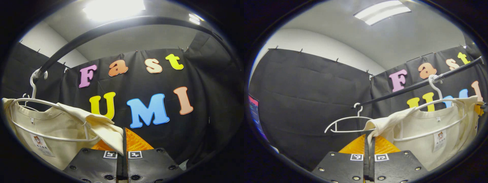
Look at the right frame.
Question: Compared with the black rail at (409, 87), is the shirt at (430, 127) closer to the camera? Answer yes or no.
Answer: yes

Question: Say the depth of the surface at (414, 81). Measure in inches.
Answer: roughly 39.0 inches

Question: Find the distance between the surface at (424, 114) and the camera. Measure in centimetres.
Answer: roughly 17.4 centimetres

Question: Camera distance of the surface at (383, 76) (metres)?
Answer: roughly 1.429 metres

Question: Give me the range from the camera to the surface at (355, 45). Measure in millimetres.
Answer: roughly 2272 millimetres

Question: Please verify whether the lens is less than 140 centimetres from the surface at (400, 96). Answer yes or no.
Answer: yes

